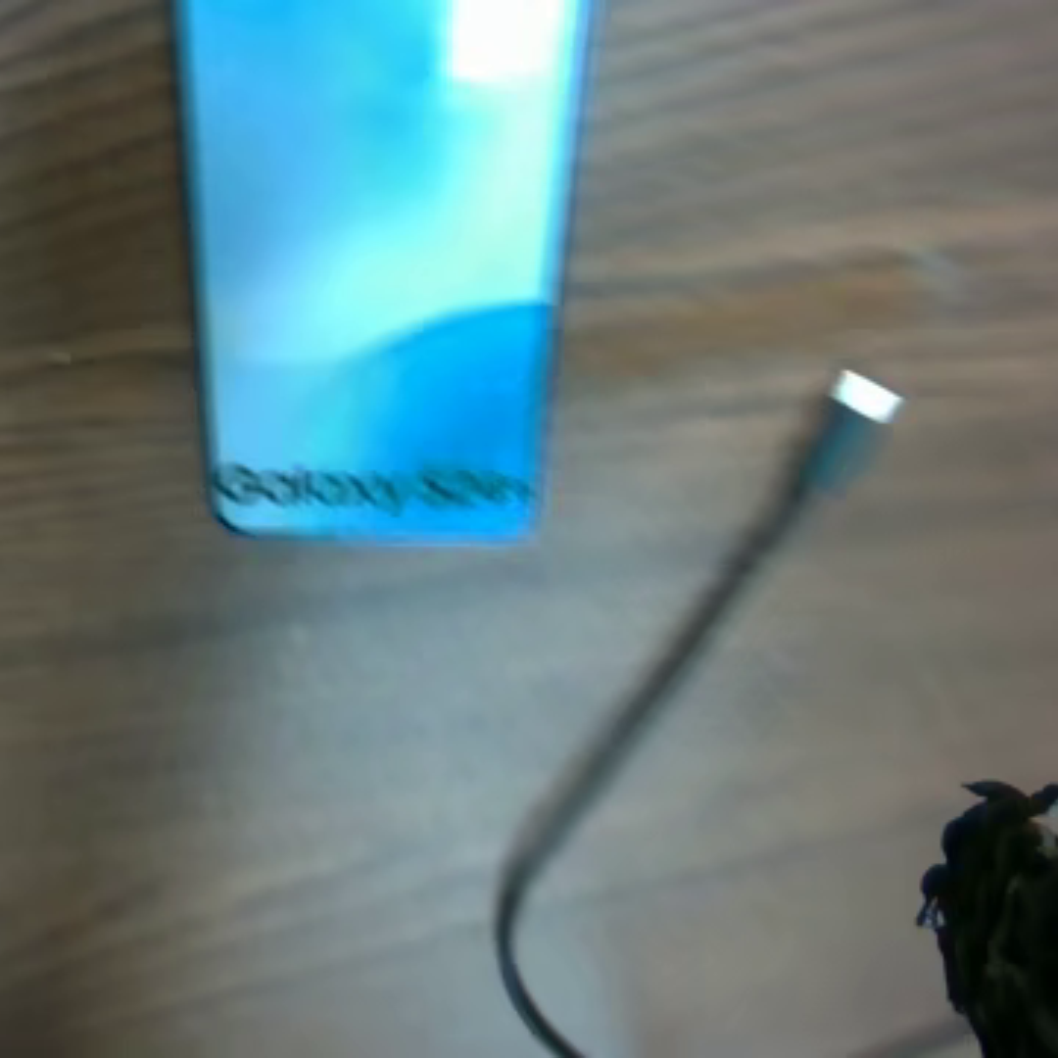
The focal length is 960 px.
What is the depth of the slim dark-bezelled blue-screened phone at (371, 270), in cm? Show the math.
Real size ≈ 7.3 cm
Endpoints: (198, 270), (559, 270)
Apparent size = 559 - 198 = 361 px
Depth = focal length × real size / apparent size = 960 × 7.3 / 361 = 19.4 cm
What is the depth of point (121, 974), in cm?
30.3
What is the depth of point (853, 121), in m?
0.192
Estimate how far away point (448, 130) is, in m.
0.181
